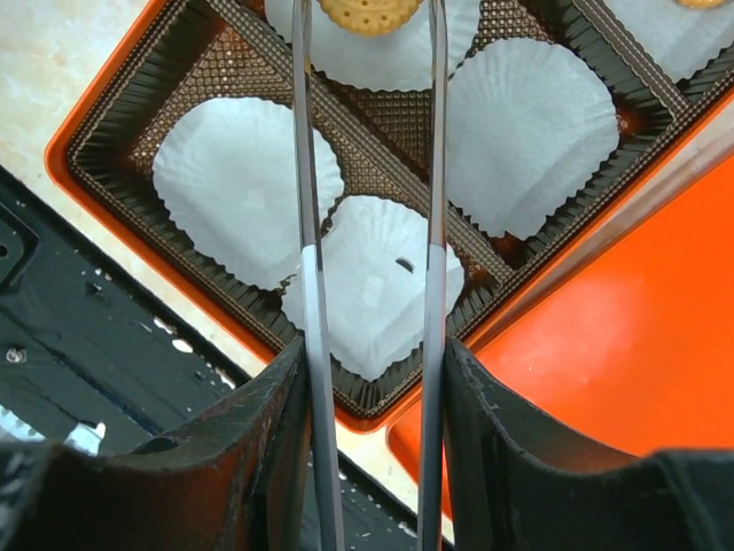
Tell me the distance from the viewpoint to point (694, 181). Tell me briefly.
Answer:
In this image, the depth of point (694, 181) is roughly 25.5 centimeters.
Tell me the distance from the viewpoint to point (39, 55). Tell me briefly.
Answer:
In this image, the depth of point (39, 55) is roughly 27.0 centimeters.
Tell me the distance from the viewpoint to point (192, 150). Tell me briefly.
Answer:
In this image, the depth of point (192, 150) is roughly 26.6 centimeters.
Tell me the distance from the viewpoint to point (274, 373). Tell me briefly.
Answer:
In this image, the depth of point (274, 373) is roughly 11.2 centimeters.
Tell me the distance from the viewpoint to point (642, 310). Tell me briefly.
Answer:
In this image, the depth of point (642, 310) is roughly 27.6 centimeters.
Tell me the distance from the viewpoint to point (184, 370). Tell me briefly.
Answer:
In this image, the depth of point (184, 370) is roughly 30.7 centimeters.
